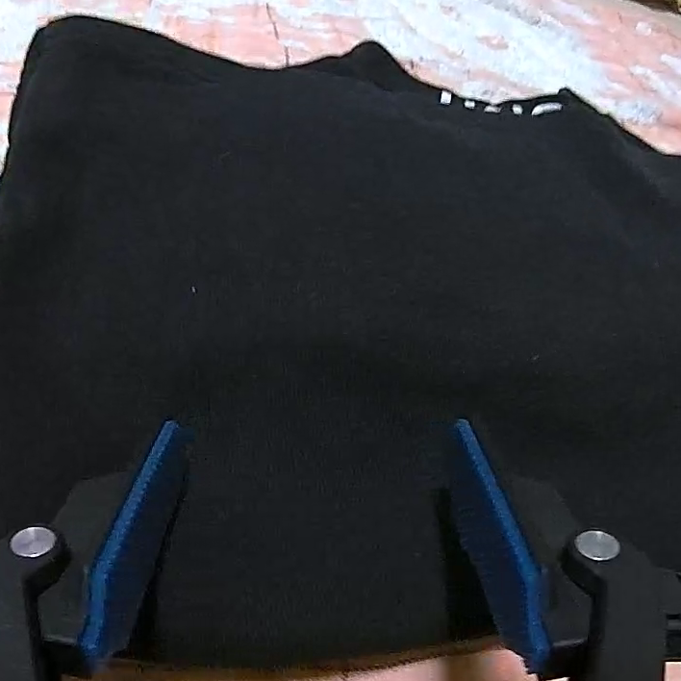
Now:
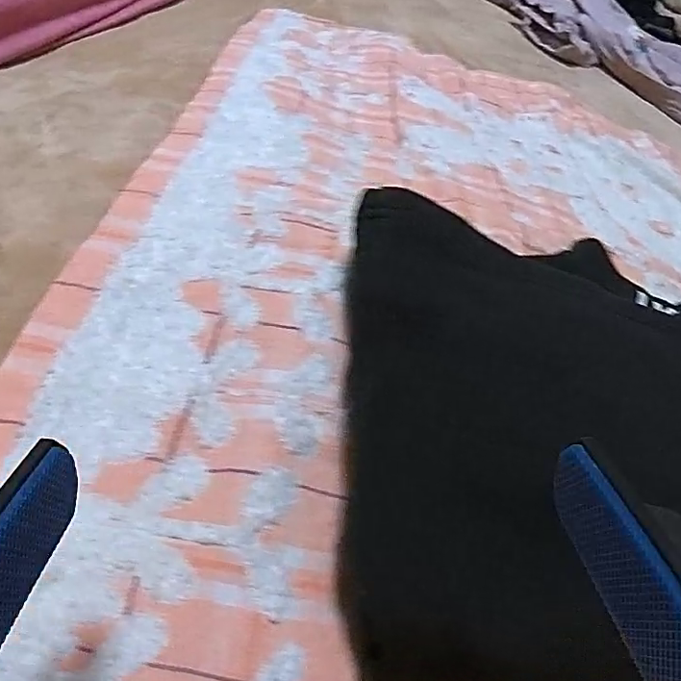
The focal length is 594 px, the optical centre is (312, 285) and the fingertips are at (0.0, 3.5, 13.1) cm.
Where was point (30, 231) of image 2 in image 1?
out of view
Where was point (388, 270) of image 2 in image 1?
[59, 105]
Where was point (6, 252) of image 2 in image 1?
out of view
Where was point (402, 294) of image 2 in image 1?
[79, 128]
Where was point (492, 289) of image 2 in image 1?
[219, 106]
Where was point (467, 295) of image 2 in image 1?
[180, 117]
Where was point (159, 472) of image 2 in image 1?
out of view
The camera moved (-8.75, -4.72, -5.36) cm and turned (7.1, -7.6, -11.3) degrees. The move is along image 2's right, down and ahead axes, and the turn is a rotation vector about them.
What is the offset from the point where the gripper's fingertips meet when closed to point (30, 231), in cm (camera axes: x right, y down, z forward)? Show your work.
Match in image 1: out of view, so can't triangulate
Depth by eye ≈ 26.9 cm
Right of the camera ≈ -13.9 cm
Down from the camera ≈ -2.7 cm
Offset = (right, down, depth) − fingertips = (-13.9, -2.7, 26.9) − (0.0, 3.5, 13.1) = (-13.9, -6.2, 13.8) cm
If I closed now, would that point be between the fingertips? no
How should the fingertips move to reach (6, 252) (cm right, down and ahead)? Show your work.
Match in image 1: out of view, so can't triangulate
Depth by eye ≈ 25.6 cm
Right of the camera ≈ -14.6 cm
Down from the camera ≈ -1.6 cm
Offset = (right, down, depth) − fingertips = (-14.6, -1.6, 25.6) − (0.0, 3.5, 13.1) = (-14.6, -5.1, 12.5) cm
If I closed now, would that point be between the fingertips? no
